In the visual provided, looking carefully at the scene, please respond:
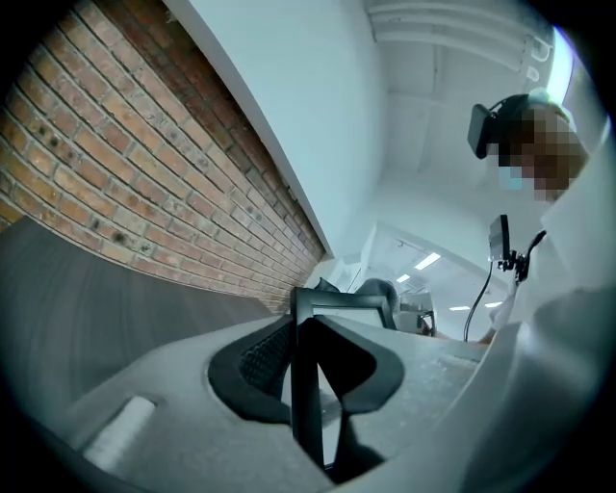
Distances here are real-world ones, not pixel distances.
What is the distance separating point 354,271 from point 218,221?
2.443 metres

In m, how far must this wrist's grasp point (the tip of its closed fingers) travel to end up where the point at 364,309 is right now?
0.051

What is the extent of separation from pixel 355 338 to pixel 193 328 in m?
0.528

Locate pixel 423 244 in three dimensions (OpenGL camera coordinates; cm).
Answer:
(149.0, 1.3, -155.5)

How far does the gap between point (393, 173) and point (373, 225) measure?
3.532 ft

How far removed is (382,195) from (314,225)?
54.30 inches

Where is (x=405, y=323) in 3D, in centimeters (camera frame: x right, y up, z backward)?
(14.1, -11.1, -16.9)

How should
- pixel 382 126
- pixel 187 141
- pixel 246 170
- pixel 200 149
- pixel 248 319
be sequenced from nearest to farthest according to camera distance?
pixel 187 141, pixel 200 149, pixel 246 170, pixel 248 319, pixel 382 126

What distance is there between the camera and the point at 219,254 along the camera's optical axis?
62.9 centimetres

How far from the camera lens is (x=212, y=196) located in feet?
1.624

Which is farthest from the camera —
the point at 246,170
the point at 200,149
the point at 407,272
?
the point at 407,272

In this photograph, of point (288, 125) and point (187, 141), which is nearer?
point (187, 141)

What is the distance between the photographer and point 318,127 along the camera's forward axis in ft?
1.903

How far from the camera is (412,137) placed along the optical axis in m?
1.391

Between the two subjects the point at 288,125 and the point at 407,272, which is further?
the point at 407,272

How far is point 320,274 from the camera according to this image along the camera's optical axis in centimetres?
163.3

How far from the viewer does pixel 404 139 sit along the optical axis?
148.3 centimetres

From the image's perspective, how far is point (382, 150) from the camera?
1540 mm

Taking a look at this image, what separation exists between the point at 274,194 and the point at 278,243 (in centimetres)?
33.0

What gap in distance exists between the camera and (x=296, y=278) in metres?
1.403

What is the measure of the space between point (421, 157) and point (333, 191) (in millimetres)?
1772

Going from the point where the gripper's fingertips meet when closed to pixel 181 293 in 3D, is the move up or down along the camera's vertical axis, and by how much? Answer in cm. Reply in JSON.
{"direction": "down", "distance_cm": 13.8}

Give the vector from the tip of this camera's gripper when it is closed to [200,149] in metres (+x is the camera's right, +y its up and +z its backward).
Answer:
(-0.369, 0.381, -0.272)

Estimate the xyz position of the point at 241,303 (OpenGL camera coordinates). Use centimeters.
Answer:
(-37.1, -33.5, -75.7)

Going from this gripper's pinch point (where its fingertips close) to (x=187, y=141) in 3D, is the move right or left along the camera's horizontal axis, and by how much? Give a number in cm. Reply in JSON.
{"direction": "left", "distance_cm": 39.4}

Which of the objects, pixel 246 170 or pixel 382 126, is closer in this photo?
pixel 246 170

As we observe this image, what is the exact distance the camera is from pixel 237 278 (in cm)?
77.7
